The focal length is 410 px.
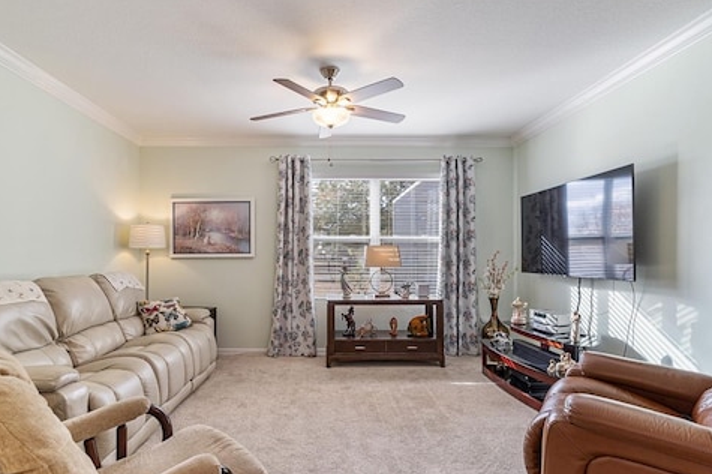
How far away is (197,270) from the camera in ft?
15.5

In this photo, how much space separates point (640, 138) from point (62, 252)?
15.2 feet

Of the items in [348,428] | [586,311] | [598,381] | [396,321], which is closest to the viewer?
[598,381]

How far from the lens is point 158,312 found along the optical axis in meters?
3.74

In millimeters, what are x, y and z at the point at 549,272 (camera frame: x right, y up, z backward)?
(1747, -332, -3799)

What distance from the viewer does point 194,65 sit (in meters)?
2.93

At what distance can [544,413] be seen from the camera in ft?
5.94

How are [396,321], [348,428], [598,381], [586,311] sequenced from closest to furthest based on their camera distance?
1. [598,381]
2. [348,428]
3. [586,311]
4. [396,321]

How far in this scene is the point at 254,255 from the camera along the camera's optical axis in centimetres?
478

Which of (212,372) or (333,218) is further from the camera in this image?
(333,218)

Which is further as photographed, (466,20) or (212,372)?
(212,372)

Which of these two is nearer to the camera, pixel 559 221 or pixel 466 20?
pixel 466 20

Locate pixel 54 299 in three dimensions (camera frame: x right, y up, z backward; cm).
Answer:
(-217, -45, -275)

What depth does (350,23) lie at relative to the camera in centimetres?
246

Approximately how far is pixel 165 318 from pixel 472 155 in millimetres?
3930

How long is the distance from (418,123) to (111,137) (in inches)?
127

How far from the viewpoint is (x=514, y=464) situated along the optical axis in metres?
2.32

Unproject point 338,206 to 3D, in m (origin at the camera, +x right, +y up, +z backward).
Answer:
(-0.24, 0.37, -5.01)

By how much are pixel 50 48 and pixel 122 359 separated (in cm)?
213

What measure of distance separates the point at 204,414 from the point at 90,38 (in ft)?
8.73

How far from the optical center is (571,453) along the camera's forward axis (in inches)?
60.7

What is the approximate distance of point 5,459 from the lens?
2.71 ft

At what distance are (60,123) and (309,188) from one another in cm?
246
